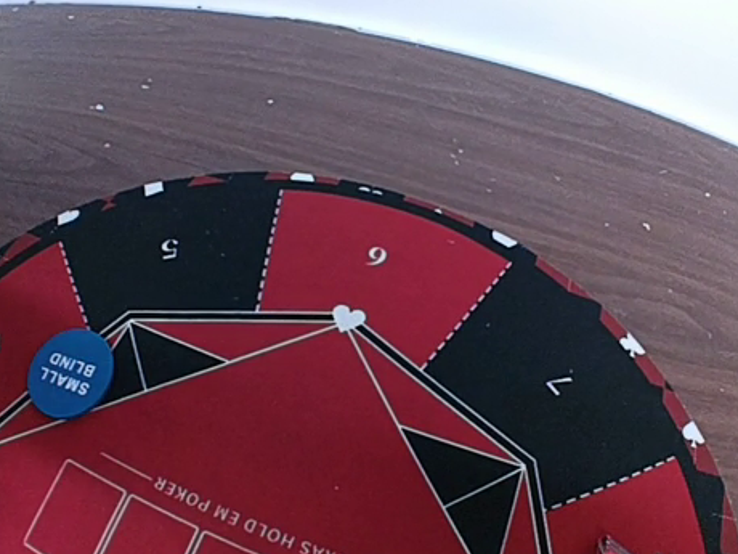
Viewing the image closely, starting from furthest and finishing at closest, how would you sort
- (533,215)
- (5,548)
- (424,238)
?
(533,215) > (424,238) > (5,548)

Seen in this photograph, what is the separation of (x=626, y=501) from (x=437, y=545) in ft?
0.30

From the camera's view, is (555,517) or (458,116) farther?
(458,116)

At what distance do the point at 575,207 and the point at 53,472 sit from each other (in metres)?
0.34

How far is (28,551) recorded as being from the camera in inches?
7.32

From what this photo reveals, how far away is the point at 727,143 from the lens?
419mm

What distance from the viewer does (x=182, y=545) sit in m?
0.20

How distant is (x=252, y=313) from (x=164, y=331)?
4.6cm

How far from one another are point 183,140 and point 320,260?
147 mm

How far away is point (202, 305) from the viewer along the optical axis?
0.27 metres

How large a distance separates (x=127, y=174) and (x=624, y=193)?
0.34 m

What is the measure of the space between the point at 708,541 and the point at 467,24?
1.466 feet

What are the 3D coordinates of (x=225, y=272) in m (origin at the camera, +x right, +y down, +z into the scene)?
(-0.077, -0.003, 0.285)

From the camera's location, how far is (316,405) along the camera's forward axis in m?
0.24

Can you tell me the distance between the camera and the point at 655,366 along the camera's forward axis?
26.6 centimetres

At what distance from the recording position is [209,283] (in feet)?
0.92

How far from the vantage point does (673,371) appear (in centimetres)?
26.4

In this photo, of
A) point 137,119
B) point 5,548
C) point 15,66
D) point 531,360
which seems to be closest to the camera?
point 5,548

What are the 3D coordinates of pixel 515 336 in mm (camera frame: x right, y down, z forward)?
(75, 30, 271)

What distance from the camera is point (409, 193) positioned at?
33.3 cm

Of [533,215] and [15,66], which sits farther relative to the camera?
[15,66]

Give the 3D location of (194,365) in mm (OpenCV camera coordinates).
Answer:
(-84, 41, 250)

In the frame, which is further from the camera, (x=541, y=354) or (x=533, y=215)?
(x=533, y=215)
